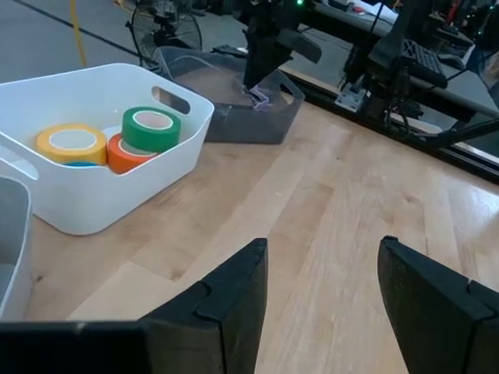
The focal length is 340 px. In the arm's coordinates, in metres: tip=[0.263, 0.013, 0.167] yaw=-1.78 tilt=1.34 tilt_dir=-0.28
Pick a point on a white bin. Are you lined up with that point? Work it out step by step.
White bin: pixel (84, 196)
Where the gripper would land if lowered vertically: below the image
Offset right in the image ≈ -0.140 m
Offset up in the image ≈ 0.133 m
Image right, in the arm's axes = (cos(yaw), sin(yaw)) = (cos(-1.78), sin(-1.78)) = (-0.208, -0.978)
Image up, in the arm's axes = (-sin(yaw), cos(yaw)) = (0.978, -0.208)
Move = offset right * image right + offset up * image up = -0.140 * (-0.208, -0.978) + 0.133 * (0.978, -0.208) = (0.159, 0.109) m
New position = tip + move = (0.263, 0.013) + (0.159, 0.109) = (0.422, 0.122) m
Length of the move = sqrt(0.159^2 + 0.109^2) = 0.193 m
Lined up (within 0.02 m)? 0.193 >= 0.02, so no
